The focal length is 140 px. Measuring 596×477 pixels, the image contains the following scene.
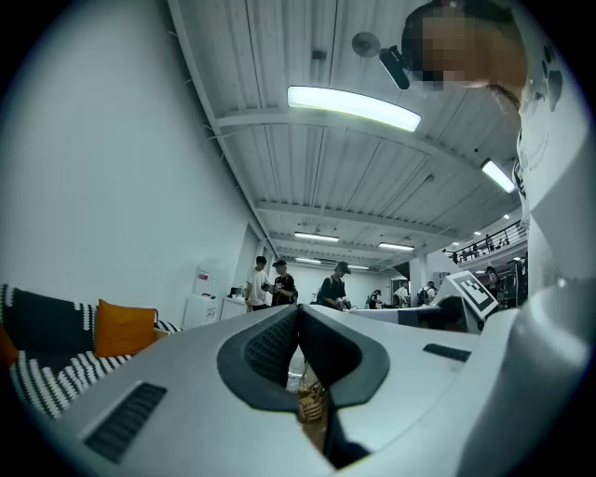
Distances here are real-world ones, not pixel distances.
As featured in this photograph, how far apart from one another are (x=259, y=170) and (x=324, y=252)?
11.205ft

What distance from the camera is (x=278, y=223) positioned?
154.27 inches

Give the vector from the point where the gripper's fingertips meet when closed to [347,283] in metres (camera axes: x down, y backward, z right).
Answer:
(1.653, -4.741, 1.921)

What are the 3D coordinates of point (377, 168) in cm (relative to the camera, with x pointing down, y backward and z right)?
(-101.4, -178.0, 121.0)

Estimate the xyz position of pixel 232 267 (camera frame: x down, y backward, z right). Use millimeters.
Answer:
(618, -2670, -1260)

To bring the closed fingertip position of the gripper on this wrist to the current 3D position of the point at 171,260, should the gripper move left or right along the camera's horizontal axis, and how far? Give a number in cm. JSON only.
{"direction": "left", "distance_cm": 131.9}

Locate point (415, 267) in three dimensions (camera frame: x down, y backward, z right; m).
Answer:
(1.134, -4.219, 4.449)

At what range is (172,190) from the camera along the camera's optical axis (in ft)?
3.655

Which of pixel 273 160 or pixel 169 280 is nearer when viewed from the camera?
pixel 169 280

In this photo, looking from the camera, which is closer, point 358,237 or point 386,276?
point 358,237

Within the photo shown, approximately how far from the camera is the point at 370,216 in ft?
9.406

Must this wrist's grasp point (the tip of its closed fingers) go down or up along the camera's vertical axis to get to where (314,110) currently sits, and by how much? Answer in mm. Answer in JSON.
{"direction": "up", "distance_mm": 1284}

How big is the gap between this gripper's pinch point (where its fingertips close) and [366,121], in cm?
171.3

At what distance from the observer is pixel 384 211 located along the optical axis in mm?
2695

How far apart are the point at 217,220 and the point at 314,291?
391.3 cm

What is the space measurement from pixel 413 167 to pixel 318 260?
12.273 feet

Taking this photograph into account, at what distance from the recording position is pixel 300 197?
8.944ft

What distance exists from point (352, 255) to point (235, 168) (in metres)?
4.429

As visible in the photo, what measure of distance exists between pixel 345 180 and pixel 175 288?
2.772m

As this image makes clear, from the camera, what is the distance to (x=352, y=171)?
6.396 ft

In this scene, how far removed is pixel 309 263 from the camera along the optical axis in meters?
5.008

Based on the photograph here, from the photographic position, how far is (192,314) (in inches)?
53.68

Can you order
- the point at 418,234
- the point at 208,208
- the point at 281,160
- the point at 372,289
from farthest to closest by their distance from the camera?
1. the point at 372,289
2. the point at 418,234
3. the point at 281,160
4. the point at 208,208

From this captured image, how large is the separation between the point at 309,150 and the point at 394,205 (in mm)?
2018

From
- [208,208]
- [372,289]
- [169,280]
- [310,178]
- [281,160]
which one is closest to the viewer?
[169,280]

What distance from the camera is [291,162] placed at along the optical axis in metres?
1.964

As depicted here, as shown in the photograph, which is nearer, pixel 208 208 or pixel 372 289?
pixel 208 208
